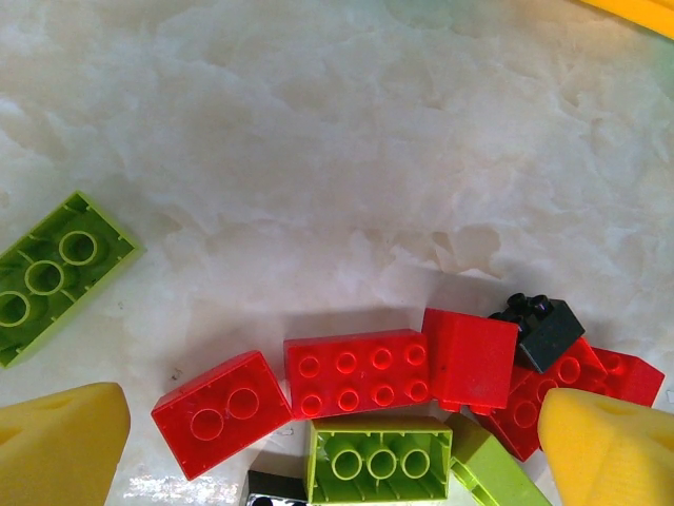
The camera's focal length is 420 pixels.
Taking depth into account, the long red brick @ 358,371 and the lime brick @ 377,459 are 4 cm apart.
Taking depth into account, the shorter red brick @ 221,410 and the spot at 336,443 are 5 cm apart.
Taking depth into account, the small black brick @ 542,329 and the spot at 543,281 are 5 cm apart.
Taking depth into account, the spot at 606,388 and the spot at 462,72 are 18 cm apart.
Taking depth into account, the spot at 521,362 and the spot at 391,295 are 7 cm apart.
